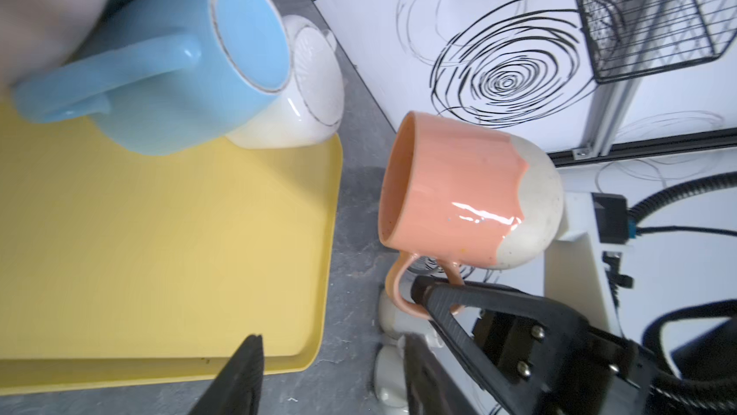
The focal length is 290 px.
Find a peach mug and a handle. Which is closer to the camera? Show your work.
Peach mug: at (471, 194), depth ≈ 15.8 cm
Handle: at (60, 95), depth ≈ 12.1 cm
Compare the depths: 12.1 < 15.8
Closer to the camera: handle
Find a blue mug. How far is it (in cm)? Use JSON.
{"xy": [181, 68], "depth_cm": 13.1}
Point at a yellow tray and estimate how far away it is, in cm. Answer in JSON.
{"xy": [106, 263], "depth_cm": 16.9}
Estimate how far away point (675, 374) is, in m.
0.181
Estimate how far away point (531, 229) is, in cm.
15.9
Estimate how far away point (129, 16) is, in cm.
14.1
